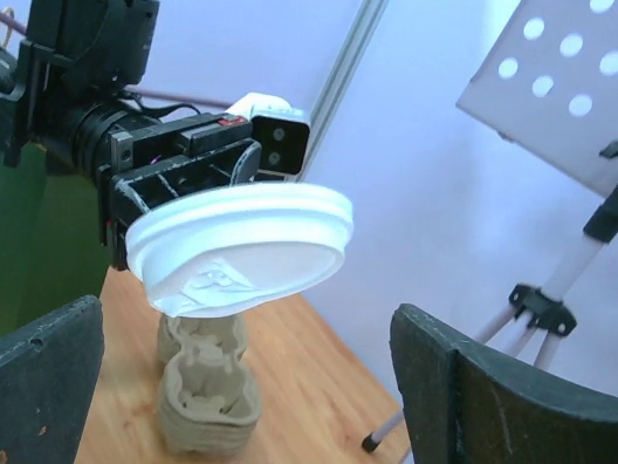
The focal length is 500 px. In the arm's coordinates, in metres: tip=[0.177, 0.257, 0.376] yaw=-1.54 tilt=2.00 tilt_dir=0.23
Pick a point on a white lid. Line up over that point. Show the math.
White lid: at (241, 244)
Going straight down, the gripper lands at: (246, 311)
Error right in the image ~ -0.010 m
Error up in the image ~ -0.010 m, after correcting for the viewing angle (in raw pixels, the point is above the landing spot)
Image right, in the arm's axes = (cos(yaw), sin(yaw)) = (cos(-1.54), sin(-1.54)) = (0.031, -1.000)
Image up, in the arm's axes = (-sin(yaw), cos(yaw)) = (1.000, 0.031)
Move = error right * image right + error up * image up = -0.010 * (0.031, -1.000) + (-0.010) * (1.000, 0.031) = (-0.010, 0.010) m
Target = tip + move = (0.177, 0.257) + (-0.010, 0.010) = (0.167, 0.267) m
Length of the move = sqrt((-0.010)**2 + 0.010**2) = 0.014 m
Lined up before the move (within 0.02 m)? 0.014 < 0.02, so yes
